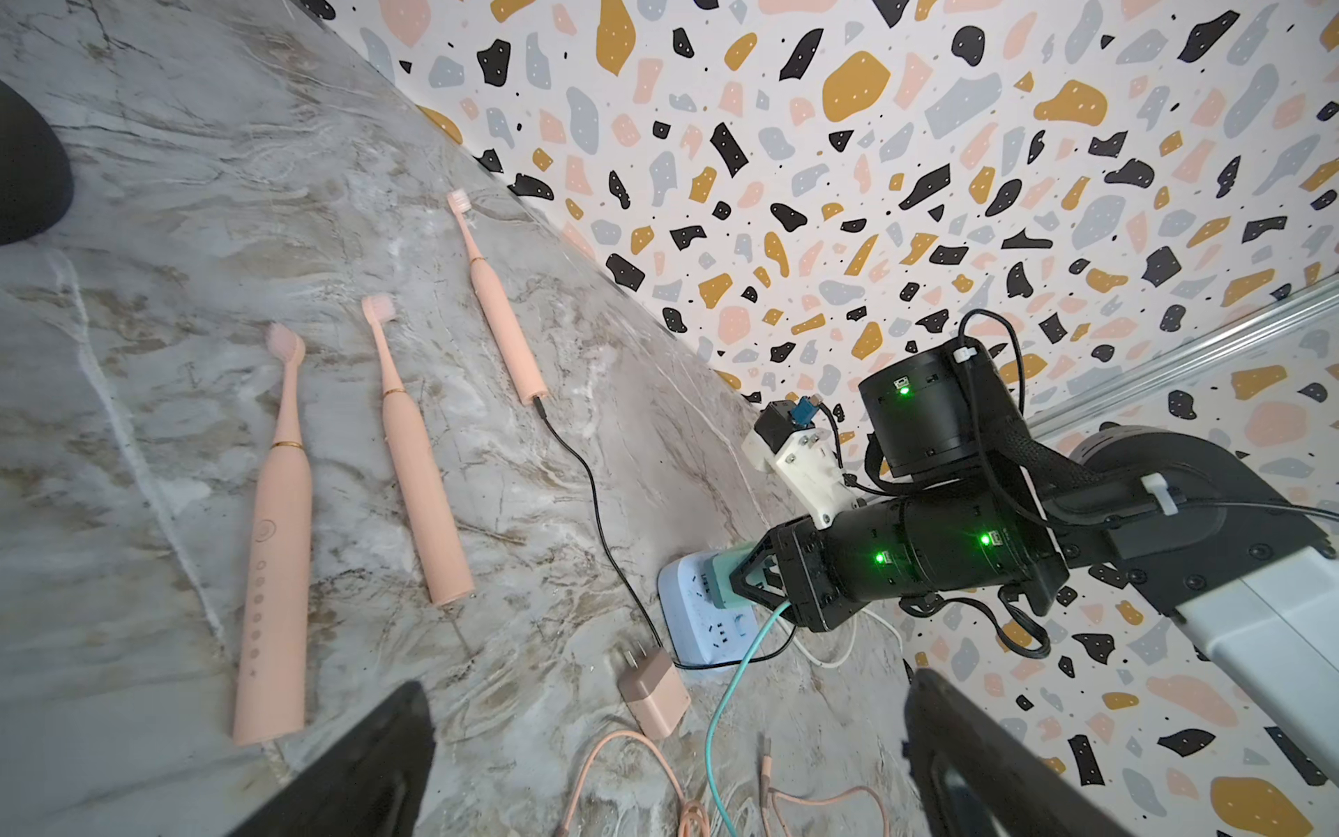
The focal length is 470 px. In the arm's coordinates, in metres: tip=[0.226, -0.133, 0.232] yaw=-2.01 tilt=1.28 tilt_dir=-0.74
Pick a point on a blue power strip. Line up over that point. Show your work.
Blue power strip: at (713, 632)
Spot straight below the gripper: (325, 783)
Error right in the picture: about 0.251 m
Error up in the picture: about 0.113 m
Picture right, in the arm's axes = (cos(yaw), sin(yaw)) = (cos(-2.01), sin(-2.01)) = (-0.425, -0.905)
Picture up, in the arm's axes = (-sin(yaw), cos(yaw)) = (0.905, -0.425)
Move = error right * picture right + error up * picture up = 0.251 * (-0.425, -0.905) + 0.113 * (0.905, -0.425) = (-0.004, -0.275) m
New position = tip + move = (0.226, -0.133) + (-0.004, -0.275) = (0.222, -0.408) m
Distance to move = sqrt((-0.004)^2 + (-0.275)^2) = 0.275 m
Lined up to begin with (within 0.02 m)? 0.275 >= 0.02, so no
